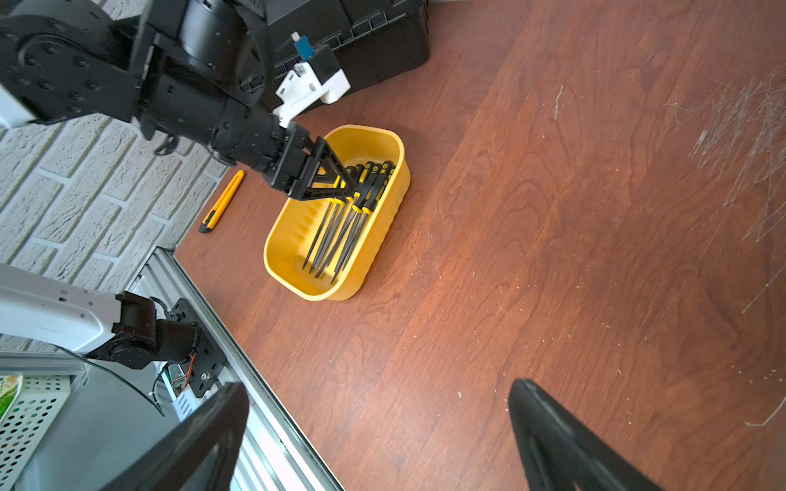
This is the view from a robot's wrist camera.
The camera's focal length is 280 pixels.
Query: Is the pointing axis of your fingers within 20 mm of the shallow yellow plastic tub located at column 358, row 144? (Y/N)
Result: N.
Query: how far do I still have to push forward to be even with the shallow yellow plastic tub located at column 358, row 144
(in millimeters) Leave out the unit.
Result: 407
